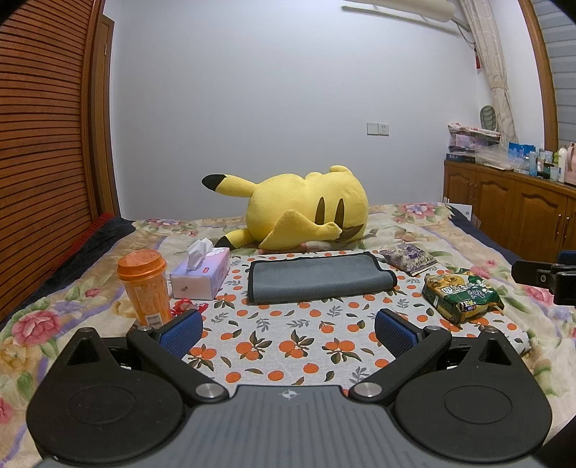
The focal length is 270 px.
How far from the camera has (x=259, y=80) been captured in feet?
5.153

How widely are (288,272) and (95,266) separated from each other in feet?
1.819

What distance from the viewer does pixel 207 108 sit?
1612 mm

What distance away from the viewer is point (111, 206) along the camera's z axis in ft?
5.449

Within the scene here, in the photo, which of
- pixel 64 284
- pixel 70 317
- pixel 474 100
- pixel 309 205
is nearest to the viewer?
pixel 70 317

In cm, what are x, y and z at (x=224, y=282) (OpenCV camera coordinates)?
(-15.1, 7.5, 59.2)

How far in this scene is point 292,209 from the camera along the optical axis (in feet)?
2.550

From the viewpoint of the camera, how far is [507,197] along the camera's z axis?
1170 millimetres

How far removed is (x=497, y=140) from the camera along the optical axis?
4.689 feet

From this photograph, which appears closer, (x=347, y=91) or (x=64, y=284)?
(x=64, y=284)

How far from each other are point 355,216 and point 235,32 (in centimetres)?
167.2

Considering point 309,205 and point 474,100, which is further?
point 474,100

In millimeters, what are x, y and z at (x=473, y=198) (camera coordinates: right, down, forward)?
(1267, -354, 1523)

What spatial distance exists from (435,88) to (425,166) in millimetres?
668

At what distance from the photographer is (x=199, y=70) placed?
149.8cm

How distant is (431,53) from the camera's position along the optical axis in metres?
1.496

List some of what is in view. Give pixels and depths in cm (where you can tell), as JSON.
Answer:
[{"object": "orange-print cloth", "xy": [288, 346], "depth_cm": 38.8}, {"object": "wooden cabinet", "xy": [511, 212], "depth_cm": 114.8}, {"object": "tissue box", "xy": [202, 275], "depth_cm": 49.9}, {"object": "red candy wrapper", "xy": [185, 306]}, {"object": "purple snack packet", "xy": [409, 257], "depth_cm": 61.2}, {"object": "green bag", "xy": [461, 297], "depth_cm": 40.9}]

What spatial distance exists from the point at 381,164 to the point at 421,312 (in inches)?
64.01
